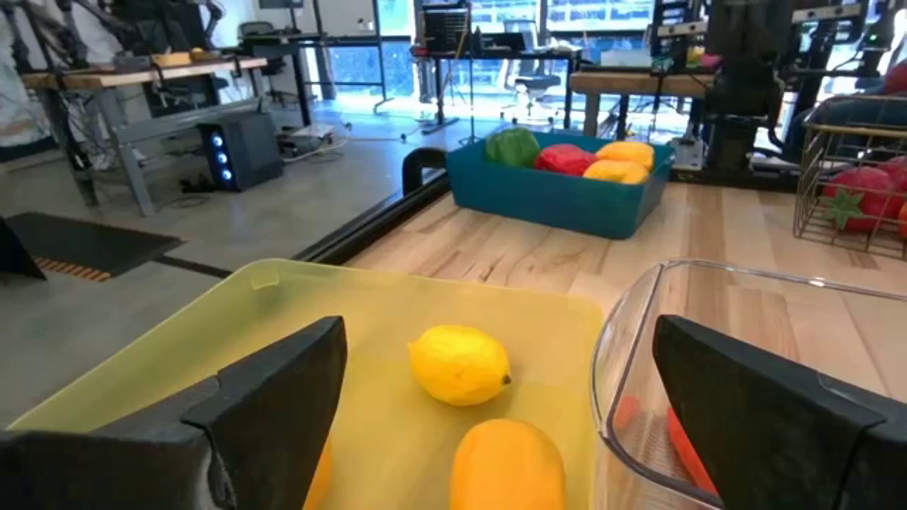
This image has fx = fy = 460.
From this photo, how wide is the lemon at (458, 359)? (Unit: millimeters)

60 mm

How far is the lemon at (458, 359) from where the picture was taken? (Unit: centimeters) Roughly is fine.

27 cm

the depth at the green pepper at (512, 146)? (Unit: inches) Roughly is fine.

24 in

